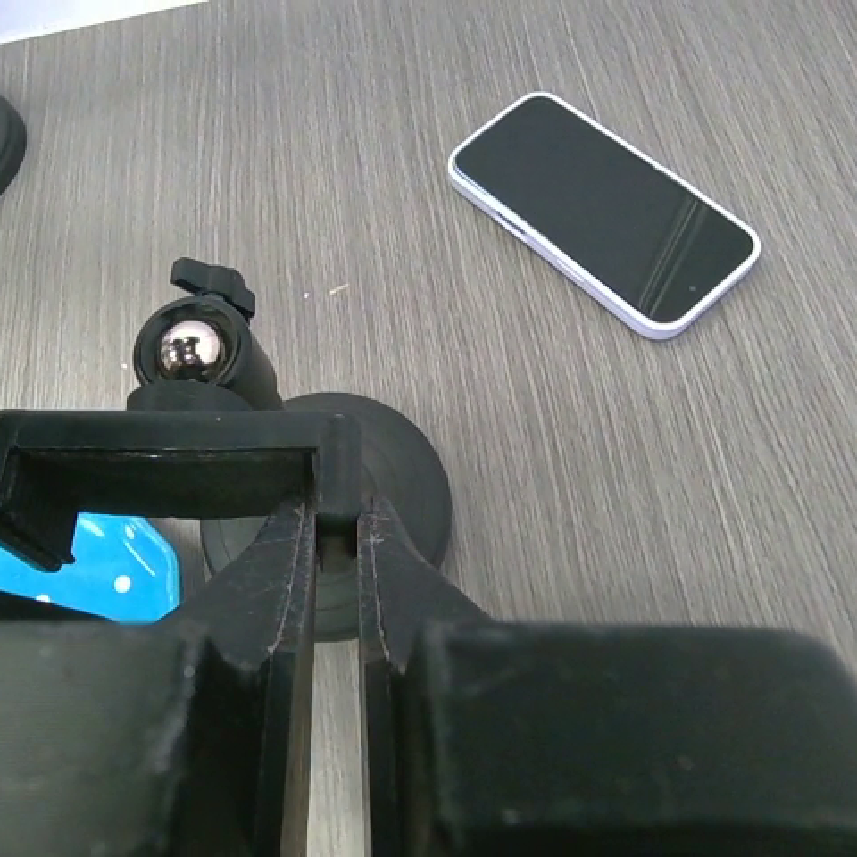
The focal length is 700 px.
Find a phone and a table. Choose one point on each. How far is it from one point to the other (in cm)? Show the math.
Phone: pixel (602, 213), depth ≈ 34.5 cm
Table: pixel (706, 538), depth ≈ 29.2 cm
Difference in the image plane ≈ 15.5 cm
Depth difference = 34.5 − 29.2 = 5.3 cm
Straight-line distance = √(difference in the image plane² + depth difference²) = √(15.5² + 5.3²) = 16.4 cm
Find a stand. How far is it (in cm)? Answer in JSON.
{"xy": [154, 468], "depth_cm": 13.9}
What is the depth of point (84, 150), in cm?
42.9
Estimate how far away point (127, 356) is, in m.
0.368
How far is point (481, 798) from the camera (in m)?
0.030
